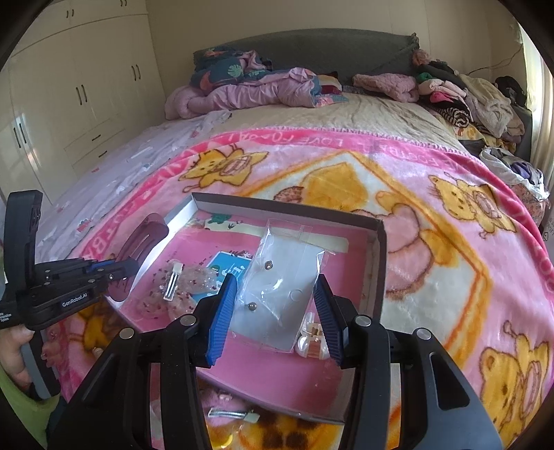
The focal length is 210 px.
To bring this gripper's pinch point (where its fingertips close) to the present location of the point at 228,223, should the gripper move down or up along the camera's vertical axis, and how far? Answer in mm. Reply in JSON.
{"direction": "up", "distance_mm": 44}

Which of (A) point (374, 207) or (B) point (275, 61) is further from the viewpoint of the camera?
(B) point (275, 61)

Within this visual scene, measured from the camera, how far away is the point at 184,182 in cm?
45.8

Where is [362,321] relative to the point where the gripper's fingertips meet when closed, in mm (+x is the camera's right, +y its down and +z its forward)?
(33, 0, -57)

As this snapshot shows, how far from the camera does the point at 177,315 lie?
0.198 m

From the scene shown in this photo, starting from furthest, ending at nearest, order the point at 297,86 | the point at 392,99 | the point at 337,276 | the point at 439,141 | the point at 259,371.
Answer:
the point at 392,99 → the point at 297,86 → the point at 439,141 → the point at 337,276 → the point at 259,371

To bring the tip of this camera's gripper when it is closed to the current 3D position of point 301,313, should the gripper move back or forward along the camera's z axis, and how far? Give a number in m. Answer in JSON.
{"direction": "back", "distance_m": 0.019}

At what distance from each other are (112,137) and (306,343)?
101.58 inches

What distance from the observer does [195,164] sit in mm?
529

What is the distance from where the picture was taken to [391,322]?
0.599 feet

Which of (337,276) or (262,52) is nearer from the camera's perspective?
(337,276)

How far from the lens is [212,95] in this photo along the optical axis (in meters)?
1.130

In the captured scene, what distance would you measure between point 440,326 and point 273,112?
106.4cm

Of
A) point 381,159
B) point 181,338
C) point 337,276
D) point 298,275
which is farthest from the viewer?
point 381,159

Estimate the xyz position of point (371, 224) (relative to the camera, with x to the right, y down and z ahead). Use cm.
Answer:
(12.1, -0.4, 24.8)

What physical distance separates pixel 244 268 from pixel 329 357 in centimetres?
14.4

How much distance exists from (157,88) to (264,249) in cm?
303.0

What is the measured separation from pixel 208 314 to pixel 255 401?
101 millimetres

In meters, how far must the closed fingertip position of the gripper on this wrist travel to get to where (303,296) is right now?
0.022

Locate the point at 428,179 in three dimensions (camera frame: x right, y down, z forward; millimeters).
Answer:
(330, -104, 362)

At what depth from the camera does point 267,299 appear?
11.5cm

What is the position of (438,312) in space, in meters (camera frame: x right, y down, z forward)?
(0.182, 0.094, 0.170)

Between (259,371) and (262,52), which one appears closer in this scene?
(259,371)

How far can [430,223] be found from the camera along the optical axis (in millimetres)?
270

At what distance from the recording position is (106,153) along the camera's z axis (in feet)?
5.410

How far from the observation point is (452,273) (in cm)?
19.9

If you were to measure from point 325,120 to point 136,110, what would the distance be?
2.341m
